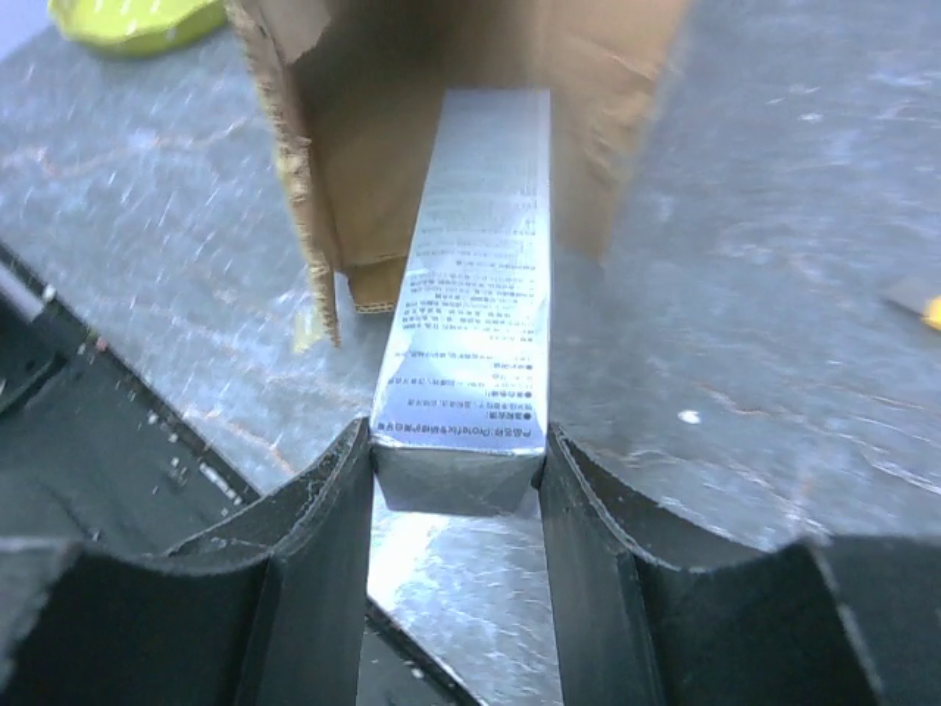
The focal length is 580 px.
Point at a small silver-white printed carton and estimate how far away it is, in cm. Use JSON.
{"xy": [459, 422], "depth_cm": 13.4}
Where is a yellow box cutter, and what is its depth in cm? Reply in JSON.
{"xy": [913, 293], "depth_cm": 27.1}
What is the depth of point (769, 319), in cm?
27.7
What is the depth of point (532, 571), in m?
0.08
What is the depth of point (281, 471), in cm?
28.2
